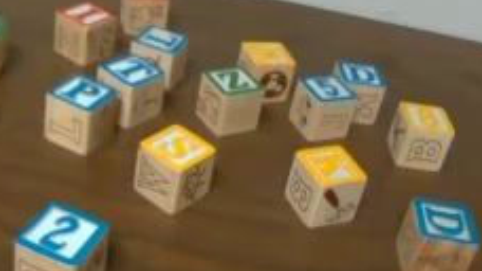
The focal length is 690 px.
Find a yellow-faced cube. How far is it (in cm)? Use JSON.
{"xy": [174, 170], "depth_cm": 34.4}
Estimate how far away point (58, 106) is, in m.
0.372
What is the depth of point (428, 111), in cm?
43.4
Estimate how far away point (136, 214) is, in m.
0.352
